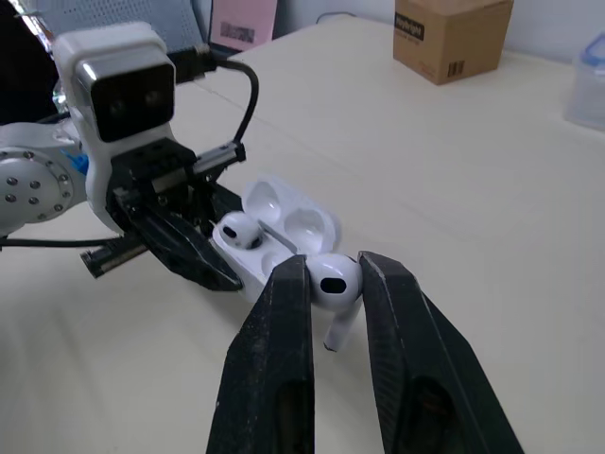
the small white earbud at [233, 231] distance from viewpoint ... 6 inches
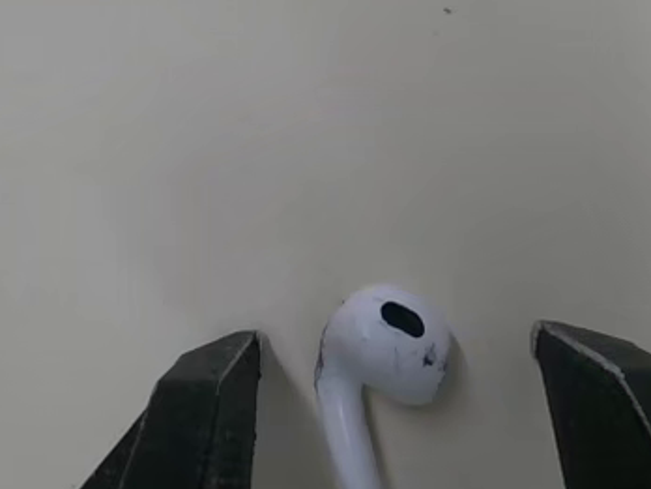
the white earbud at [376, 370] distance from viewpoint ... 4 inches
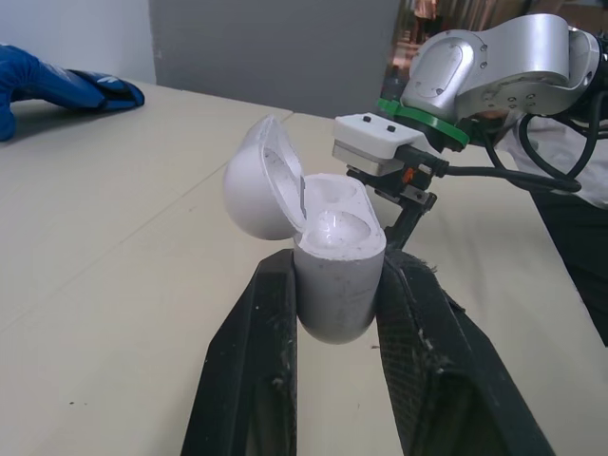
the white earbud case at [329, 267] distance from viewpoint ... 3 inches
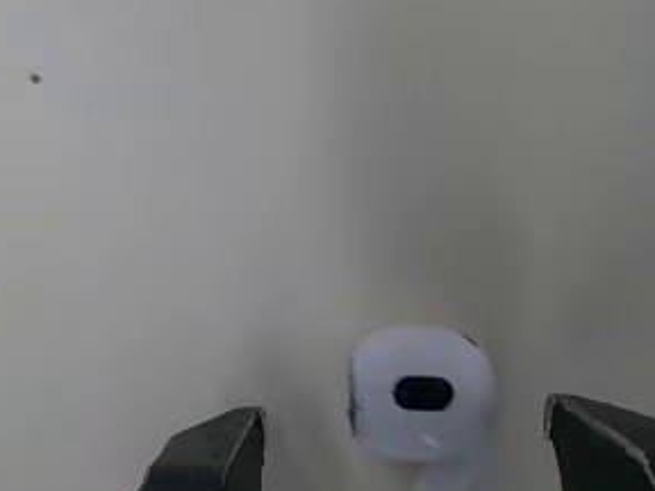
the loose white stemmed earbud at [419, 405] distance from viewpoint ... 4 inches
